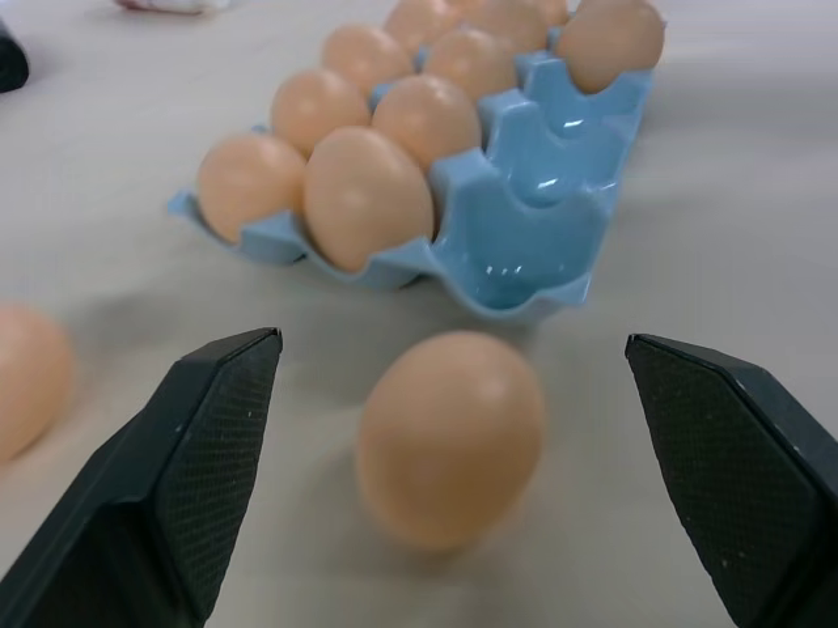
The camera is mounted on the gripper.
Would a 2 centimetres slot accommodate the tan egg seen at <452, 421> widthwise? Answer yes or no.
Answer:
No
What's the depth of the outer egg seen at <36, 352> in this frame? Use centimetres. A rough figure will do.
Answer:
Approximately 14 centimetres.
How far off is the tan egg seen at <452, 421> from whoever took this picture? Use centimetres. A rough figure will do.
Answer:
It's about 11 centimetres away.
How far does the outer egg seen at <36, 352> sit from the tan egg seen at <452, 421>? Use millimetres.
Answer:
That's roughly 115 millimetres.
